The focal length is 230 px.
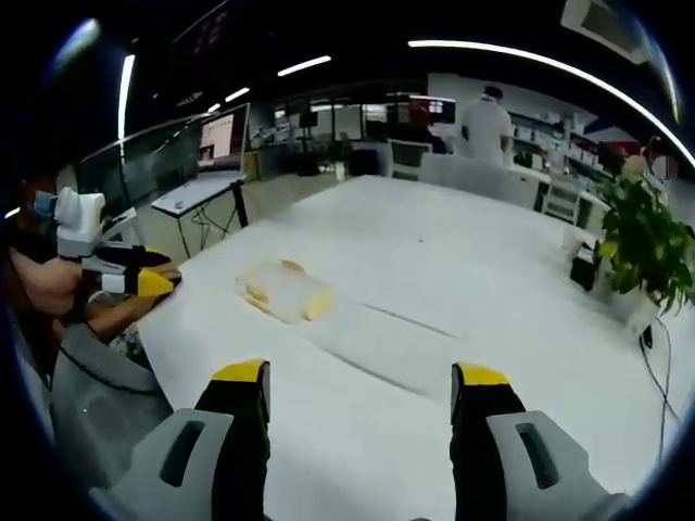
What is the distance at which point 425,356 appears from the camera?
283mm

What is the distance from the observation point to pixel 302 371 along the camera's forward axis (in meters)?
0.268

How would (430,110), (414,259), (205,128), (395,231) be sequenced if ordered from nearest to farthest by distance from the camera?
(414,259)
(395,231)
(205,128)
(430,110)

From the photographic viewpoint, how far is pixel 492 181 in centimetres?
90.1

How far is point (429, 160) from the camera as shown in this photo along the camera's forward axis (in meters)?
1.032

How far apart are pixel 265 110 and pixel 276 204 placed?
11.653ft

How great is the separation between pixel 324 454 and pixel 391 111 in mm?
5639

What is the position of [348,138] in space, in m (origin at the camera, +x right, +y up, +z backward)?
(-0.201, 2.875, -4.692)

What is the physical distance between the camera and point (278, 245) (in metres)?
0.543

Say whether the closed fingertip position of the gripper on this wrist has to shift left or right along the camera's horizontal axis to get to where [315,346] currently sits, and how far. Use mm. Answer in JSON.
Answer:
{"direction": "left", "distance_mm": 69}

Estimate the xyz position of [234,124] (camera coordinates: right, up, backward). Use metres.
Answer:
(-0.403, 0.461, -0.574)

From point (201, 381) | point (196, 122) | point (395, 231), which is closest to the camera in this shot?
point (201, 381)

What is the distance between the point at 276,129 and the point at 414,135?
416.5cm

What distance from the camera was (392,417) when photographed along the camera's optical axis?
215 mm

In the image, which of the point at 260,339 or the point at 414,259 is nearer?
the point at 260,339

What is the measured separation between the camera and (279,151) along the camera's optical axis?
4669 mm

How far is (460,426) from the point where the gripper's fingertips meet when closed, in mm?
70

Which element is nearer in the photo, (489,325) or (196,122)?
(489,325)

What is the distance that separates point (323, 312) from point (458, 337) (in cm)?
21.3

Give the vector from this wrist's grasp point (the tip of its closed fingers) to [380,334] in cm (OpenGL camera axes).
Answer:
(2.3, -4.5, -19.0)

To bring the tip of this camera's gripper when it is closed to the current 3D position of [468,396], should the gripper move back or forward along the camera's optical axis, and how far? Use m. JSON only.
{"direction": "back", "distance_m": 0.058}

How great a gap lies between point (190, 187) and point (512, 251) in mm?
1048

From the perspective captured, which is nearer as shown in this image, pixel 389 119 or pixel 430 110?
pixel 430 110

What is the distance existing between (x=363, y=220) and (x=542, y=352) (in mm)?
553

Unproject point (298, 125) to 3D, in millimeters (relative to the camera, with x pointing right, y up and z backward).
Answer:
(-1380, 3271, -4577)

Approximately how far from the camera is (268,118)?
462.3cm

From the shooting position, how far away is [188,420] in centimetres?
4.7
